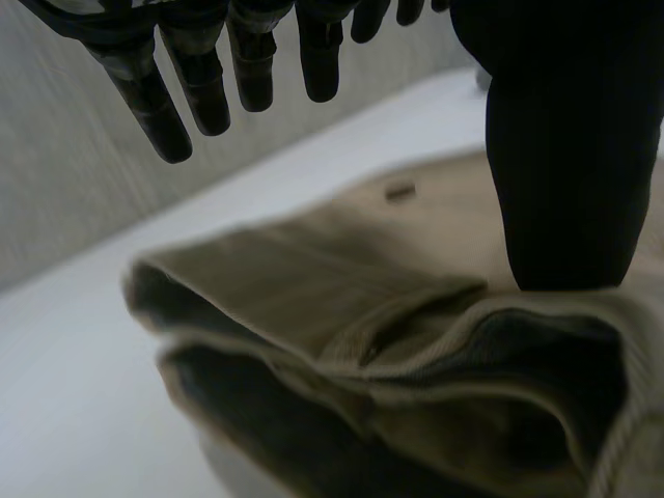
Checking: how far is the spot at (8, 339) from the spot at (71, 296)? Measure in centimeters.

approximately 6.8 centimeters

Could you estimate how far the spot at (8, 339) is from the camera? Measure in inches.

approximately 15.7 inches

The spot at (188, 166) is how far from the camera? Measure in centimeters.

approximately 62.9 centimeters

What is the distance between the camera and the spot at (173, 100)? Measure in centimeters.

approximately 59.4 centimeters

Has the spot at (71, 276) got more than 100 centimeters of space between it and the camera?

no

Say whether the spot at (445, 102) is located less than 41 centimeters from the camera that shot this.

no

